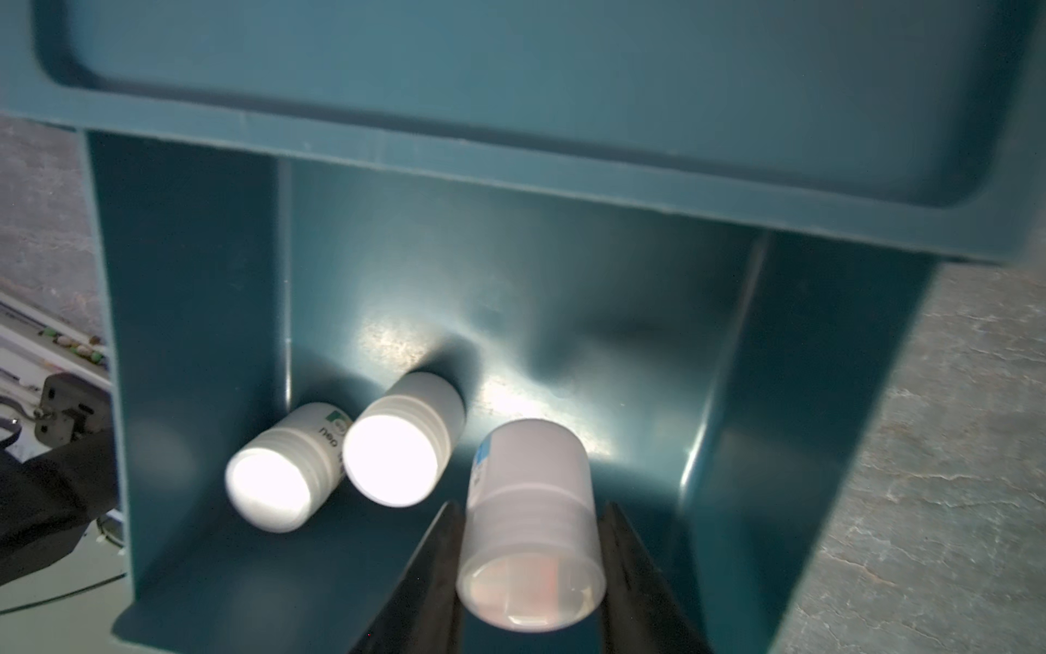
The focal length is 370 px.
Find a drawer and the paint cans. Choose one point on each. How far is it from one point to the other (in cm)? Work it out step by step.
Drawer: at (566, 339), depth ≈ 14.3 cm
Paint cans: at (397, 452), depth ≈ 12.6 cm
Difference in the image plane ≈ 7.0 cm
Depth difference = 14.3 - 12.6 = 1.7 cm
Distance = √(difference in the image plane² + depth difference²) = √(7.0² + 1.7²) = 7.2 cm
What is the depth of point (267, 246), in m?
0.134
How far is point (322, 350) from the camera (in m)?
0.151
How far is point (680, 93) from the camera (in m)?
0.060
